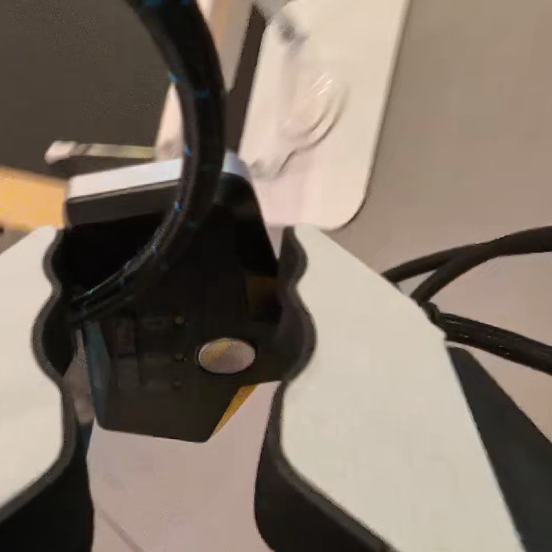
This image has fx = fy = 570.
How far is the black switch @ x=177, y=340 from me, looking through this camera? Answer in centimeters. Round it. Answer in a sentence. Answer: The black switch @ x=177, y=340 is at a depth of 13 centimeters.
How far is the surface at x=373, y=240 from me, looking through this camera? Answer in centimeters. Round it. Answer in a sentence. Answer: The surface at x=373, y=240 is at a depth of 49 centimeters.
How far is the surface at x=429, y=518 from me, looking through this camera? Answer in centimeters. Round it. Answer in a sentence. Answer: The surface at x=429, y=518 is at a depth of 7 centimeters.
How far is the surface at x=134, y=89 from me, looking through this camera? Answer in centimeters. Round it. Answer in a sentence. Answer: The surface at x=134, y=89 is at a depth of 41 centimeters.
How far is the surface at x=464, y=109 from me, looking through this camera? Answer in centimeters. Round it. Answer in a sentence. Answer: The surface at x=464, y=109 is at a depth of 45 centimeters.
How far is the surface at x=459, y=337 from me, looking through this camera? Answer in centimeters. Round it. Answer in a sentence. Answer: The surface at x=459, y=337 is at a depth of 16 centimeters.
